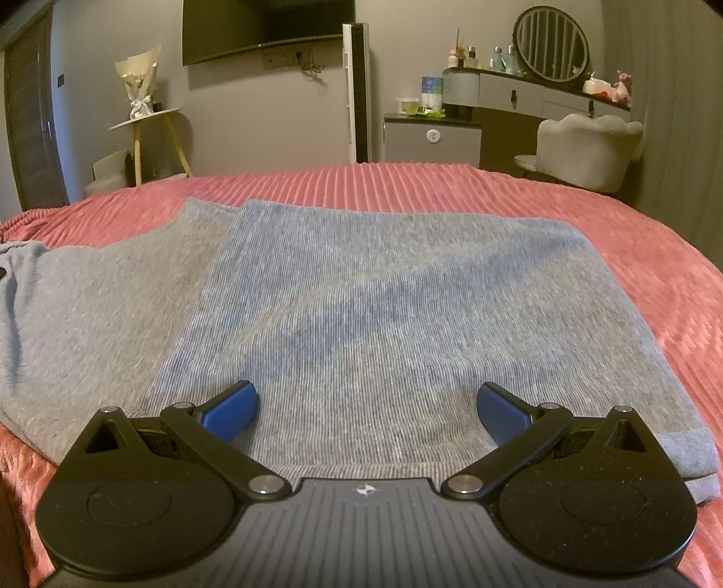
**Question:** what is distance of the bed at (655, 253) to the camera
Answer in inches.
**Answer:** 13.6 in

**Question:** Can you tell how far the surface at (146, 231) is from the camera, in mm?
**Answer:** 414 mm

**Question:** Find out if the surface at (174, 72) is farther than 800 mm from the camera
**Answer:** Yes

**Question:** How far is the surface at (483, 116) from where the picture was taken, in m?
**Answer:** 1.236 m

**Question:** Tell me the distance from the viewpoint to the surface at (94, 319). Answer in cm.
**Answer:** 22.4 cm

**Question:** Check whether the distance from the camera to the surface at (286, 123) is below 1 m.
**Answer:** No

